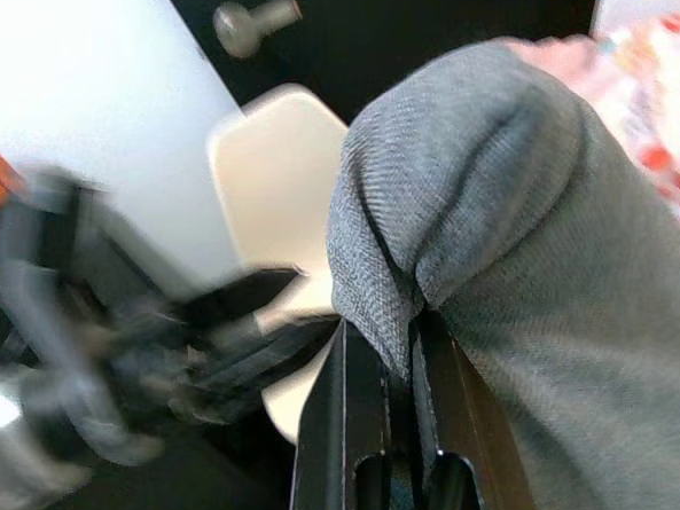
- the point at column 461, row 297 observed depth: 0.093 m
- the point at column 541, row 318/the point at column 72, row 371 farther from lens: the point at column 72, row 371
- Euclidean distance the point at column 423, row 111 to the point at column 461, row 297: 0.037 m
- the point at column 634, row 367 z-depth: 0.103 m
